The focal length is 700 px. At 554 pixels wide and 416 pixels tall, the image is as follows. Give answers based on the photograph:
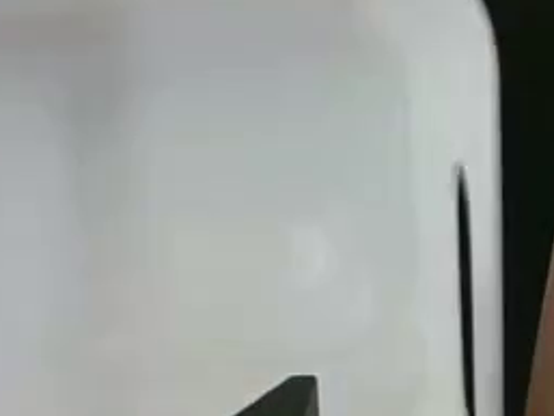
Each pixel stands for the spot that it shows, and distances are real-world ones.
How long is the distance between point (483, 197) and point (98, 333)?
11.9 cm

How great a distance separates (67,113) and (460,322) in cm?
12.3

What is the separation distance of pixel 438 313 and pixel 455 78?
0.224 feet

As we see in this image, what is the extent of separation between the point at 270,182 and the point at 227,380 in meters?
0.064

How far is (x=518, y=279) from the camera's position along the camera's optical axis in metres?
0.199

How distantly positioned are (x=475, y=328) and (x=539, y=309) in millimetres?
24

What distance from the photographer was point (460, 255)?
0.195 meters

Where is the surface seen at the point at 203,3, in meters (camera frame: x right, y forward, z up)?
(-0.017, 0.187, 0.051)

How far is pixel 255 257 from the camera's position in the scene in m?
0.205

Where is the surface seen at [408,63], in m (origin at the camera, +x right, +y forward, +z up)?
(0.035, 0.186, 0.038)

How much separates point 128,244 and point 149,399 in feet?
0.166

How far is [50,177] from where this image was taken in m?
0.203

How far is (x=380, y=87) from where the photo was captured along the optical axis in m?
0.188

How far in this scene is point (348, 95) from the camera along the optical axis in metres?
0.190

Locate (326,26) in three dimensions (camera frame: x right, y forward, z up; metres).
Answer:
(0.014, 0.186, 0.046)

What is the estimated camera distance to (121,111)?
196mm

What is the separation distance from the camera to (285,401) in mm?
93

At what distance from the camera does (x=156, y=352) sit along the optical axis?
8.48 inches
